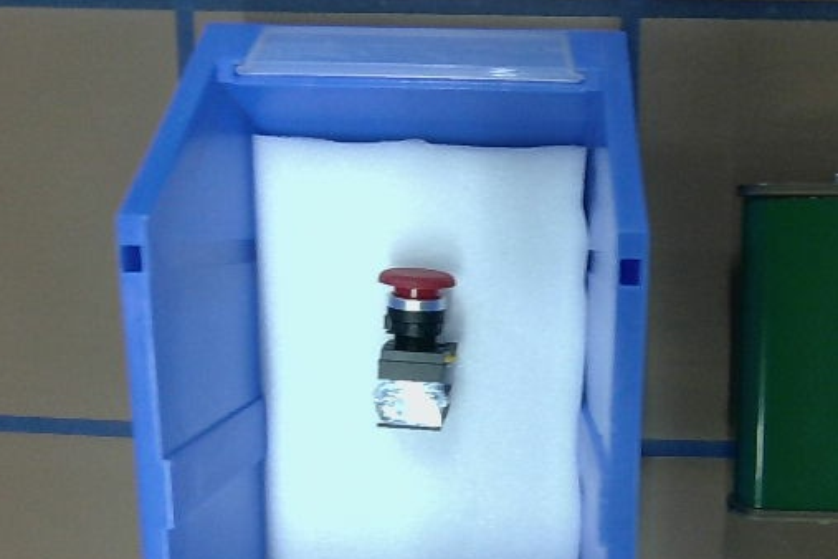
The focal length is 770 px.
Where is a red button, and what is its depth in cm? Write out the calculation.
Location: (412, 283)
Edge pixels: (384, 284), (455, 284)
Size in pixels = 455 - 384 = 71 px
Actual size ≈ 3.4 cm
Distance from the camera = focal length × actual size / size in pixels = 770 × 3.4 / 71 = 36.9 cm
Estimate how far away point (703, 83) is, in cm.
41.0
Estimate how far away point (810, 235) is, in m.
0.352
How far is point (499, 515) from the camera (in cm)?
41.5
